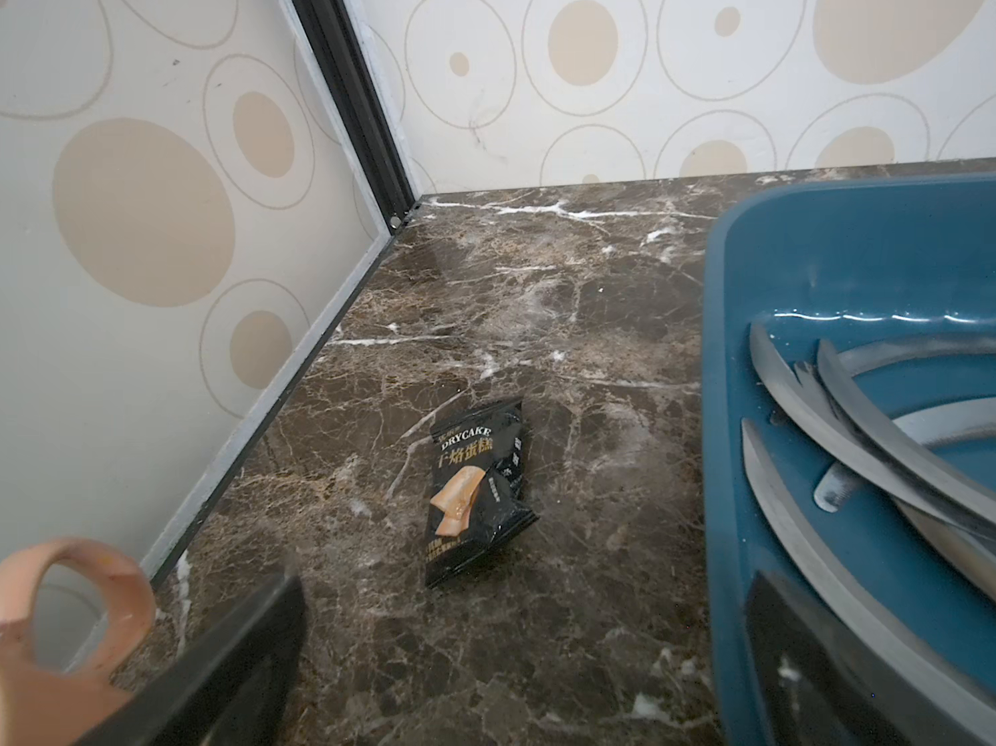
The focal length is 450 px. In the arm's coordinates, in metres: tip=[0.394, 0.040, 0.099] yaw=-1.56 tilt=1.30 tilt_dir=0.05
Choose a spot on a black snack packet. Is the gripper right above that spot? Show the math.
Black snack packet: at (472, 493)
Spot straight below the gripper: (571, 701)
Offset right in the picture ~ -0.035 m
Offset up in the picture ~ 0.066 m
Picture right, in the arm's axes = (cos(yaw), sin(yaw)) = (cos(-1.56), sin(-1.56)) = (0.011, -1.000)
Picture up, in the arm's axes = (-sin(yaw), cos(yaw)) = (1.000, 0.011)
Move = offset right * picture right + offset up * picture up = -0.035 * (0.011, -1.000) + 0.066 * (1.000, 0.011) = (0.066, 0.036) m
Target = tip + move = (0.394, 0.040) + (0.066, 0.036) = (0.460, 0.076) m
Distance to move = sqrt(0.066**2 + 0.036**2) = 0.075 m
Lined up (within 0.02 m)? 0.075 >= 0.02, so no
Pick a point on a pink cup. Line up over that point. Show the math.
Pink cup: at (15, 638)
Spot straight below the gripper: (571, 701)
Offset right in the picture ~ -0.142 m
Offset up in the picture ~ 0.004 m
Picture right, in the arm's axes = (cos(yaw), sin(yaw)) = (cos(-1.56), sin(-1.56)) = (0.011, -1.000)
Picture up, in the arm's axes = (-sin(yaw), cos(yaw)) = (1.000, 0.011)
Move = offset right * picture right + offset up * picture up = -0.142 * (0.011, -1.000) + 0.004 * (1.000, 0.011) = (0.002, 0.142) m
Target = tip + move = (0.394, 0.040) + (0.002, 0.142) = (0.396, 0.182) m
Distance to move = sqrt(0.002**2 + 0.142**2) = 0.142 m
Lined up to begin with (within 0.02 m)? 0.142 >= 0.02, so no
